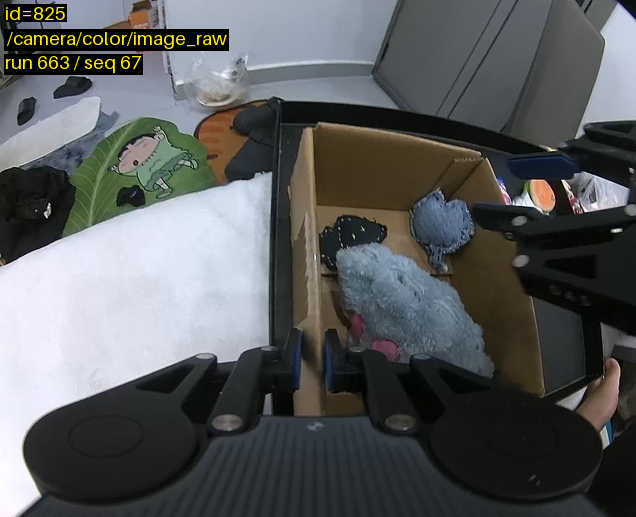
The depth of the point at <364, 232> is 24.7 centimetres.
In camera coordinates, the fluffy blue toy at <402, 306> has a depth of 16.5 centimetres.
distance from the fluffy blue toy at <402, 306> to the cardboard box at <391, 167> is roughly 12.1 centimetres
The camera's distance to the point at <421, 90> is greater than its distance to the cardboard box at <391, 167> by 80.1 centimetres.
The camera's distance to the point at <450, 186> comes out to 24.4 centimetres.
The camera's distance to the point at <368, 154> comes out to 21.3 centimetres.
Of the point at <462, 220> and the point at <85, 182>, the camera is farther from the point at <85, 182>.
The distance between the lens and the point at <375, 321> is 17.6 centimetres.
